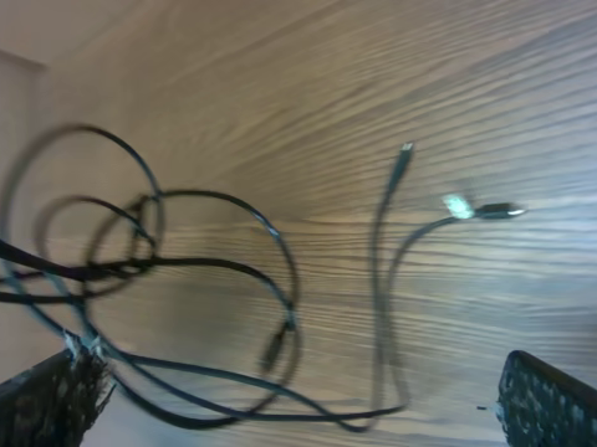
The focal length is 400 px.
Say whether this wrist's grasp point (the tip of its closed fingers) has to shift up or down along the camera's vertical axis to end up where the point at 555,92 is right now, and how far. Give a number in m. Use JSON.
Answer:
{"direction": "up", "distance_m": 0.125}

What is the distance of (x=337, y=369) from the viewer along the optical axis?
1.210 feet

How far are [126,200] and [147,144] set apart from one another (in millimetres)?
95

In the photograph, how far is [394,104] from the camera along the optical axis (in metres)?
0.35

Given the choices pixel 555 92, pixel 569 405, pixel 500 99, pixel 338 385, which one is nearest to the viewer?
pixel 569 405

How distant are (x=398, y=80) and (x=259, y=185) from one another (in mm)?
183

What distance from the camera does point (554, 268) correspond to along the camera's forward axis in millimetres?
267

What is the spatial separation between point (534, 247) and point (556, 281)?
26mm

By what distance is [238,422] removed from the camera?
44.5cm

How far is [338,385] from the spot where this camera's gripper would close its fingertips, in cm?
29.7

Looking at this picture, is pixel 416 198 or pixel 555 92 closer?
pixel 555 92

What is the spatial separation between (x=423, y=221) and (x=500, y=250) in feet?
0.20

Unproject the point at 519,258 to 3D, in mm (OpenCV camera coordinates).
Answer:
(156, 25, 280)

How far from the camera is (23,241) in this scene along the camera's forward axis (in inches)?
34.88

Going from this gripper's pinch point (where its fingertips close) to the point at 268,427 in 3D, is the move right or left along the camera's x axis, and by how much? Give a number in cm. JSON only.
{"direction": "left", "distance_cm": 3.3}

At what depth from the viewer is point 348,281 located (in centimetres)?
36.7

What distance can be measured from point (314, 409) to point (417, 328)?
136 millimetres

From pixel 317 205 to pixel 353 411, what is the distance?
0.19 metres

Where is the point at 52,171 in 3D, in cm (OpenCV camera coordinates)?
(-49.7, -10.5, 82.1)

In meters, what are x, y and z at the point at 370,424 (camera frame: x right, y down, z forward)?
(0.062, 0.172, 0.345)

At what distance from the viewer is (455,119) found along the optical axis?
31.5cm

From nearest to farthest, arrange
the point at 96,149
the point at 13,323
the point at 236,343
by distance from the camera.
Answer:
the point at 236,343 → the point at 96,149 → the point at 13,323

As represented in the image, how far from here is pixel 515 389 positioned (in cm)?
8.8

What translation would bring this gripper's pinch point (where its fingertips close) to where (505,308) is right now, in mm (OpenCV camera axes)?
(146, 26, 189)

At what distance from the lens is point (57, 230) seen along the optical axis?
0.79 metres

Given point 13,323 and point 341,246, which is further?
point 13,323

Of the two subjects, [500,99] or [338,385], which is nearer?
[500,99]
